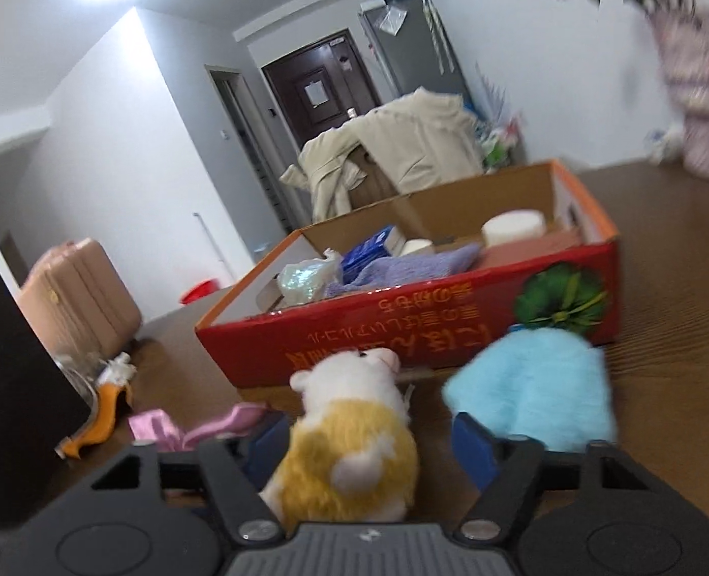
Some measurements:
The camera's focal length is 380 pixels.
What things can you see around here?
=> There's a yellow and white plush toy, a fluffy light blue item, an open red box with small items inside, a pink ribbon-like item, a pinkish case or bag, a cream garment over a chair, and a door.
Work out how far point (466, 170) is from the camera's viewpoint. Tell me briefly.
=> I'd estimate 3.1 ft.
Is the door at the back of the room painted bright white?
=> No, it's dark brown.
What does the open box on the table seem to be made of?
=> Cardboard.
